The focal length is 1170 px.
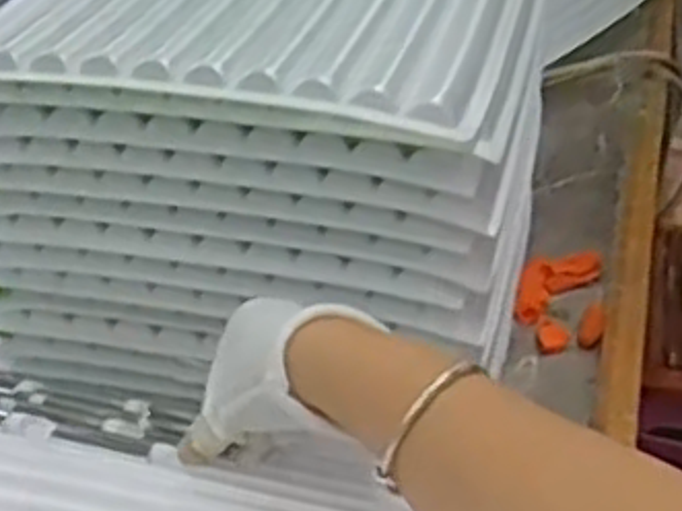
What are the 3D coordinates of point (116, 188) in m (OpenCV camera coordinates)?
(-0.128, -0.039, 0.663)

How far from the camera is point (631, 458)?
392 millimetres

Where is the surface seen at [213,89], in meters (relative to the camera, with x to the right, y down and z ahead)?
(-0.065, -0.085, 0.598)

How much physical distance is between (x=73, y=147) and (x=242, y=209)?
0.103 metres

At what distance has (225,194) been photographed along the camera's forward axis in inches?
25.59

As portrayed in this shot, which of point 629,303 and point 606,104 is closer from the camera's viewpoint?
point 629,303

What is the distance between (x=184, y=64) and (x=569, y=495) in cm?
32.0

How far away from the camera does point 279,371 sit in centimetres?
49.0

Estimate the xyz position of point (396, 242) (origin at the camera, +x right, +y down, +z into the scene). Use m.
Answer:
(0.030, -0.007, 0.639)

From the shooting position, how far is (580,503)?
0.384m

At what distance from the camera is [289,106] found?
59.4 centimetres

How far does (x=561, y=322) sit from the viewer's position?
0.938 m

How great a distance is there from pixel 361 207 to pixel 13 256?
0.221 m

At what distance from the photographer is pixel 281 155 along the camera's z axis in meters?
0.630

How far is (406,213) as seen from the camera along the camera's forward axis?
62.8 centimetres

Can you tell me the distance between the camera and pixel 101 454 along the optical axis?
1.839 ft

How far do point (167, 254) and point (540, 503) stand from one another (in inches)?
13.34

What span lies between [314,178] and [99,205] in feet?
0.429

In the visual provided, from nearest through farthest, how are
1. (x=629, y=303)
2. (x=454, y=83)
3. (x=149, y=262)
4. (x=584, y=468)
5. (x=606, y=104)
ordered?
(x=584, y=468), (x=454, y=83), (x=149, y=262), (x=629, y=303), (x=606, y=104)

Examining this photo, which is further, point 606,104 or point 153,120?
point 606,104

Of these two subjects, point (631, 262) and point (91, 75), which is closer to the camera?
point (91, 75)

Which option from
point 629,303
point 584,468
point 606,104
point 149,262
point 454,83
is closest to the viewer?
point 584,468

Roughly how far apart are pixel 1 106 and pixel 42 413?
0.589 ft
